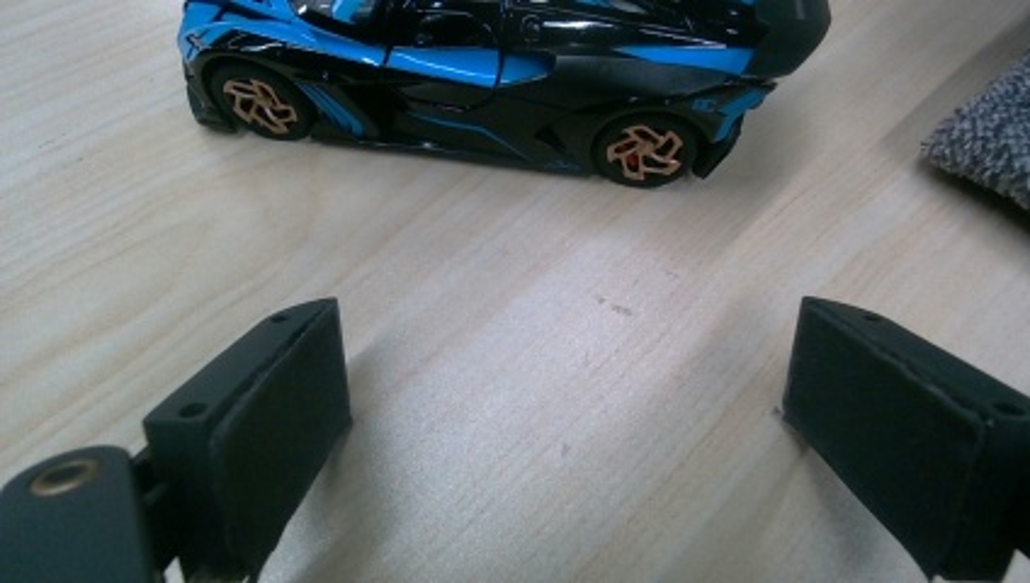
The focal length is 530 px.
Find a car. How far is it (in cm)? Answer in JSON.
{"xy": [487, 74], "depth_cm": 10.9}
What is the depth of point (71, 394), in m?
0.100
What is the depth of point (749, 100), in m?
0.106
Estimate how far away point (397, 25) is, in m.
0.113
